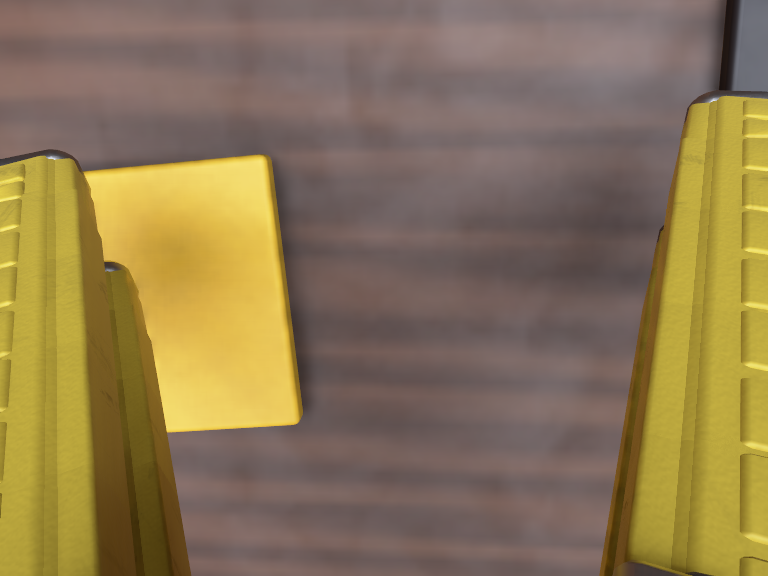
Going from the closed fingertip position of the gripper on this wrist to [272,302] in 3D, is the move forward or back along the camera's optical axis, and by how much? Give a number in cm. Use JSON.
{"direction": "forward", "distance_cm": 3.0}

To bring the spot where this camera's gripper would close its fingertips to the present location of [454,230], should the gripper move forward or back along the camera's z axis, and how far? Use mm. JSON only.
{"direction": "forward", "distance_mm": 31}

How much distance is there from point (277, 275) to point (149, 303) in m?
0.04

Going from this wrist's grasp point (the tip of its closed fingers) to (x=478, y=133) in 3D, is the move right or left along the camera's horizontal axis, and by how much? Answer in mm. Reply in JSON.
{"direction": "right", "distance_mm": 25}

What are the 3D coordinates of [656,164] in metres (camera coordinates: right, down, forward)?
(0.072, -0.032, 0.170)

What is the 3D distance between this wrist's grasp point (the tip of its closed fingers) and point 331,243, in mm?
37

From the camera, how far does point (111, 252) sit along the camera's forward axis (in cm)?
17.6

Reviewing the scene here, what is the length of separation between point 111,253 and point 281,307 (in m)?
0.05

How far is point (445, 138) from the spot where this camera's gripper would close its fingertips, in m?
0.04

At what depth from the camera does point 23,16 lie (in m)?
0.17

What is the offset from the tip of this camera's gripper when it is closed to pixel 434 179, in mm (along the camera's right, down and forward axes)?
(14, -11, 29)

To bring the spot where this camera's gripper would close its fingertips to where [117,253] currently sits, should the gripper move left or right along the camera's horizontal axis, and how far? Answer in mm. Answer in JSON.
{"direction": "left", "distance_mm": 72}

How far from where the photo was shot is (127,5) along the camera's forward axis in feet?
0.56

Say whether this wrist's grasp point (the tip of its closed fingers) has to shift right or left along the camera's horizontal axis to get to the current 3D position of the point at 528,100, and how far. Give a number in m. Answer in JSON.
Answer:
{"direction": "right", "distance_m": 0.038}

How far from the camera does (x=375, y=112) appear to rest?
0.564 ft

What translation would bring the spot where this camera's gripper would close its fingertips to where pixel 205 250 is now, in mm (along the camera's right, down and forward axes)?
(-48, 8, 29)

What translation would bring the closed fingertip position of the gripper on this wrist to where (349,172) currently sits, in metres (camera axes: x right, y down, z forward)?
(-0.009, -0.013, 0.030)

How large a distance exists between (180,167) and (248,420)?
7.2 centimetres

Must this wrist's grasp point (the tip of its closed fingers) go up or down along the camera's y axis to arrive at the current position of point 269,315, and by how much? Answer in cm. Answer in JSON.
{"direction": "down", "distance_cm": 2.6}

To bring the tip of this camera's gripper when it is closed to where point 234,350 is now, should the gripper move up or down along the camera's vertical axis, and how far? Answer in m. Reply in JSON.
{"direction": "down", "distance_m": 0.036}
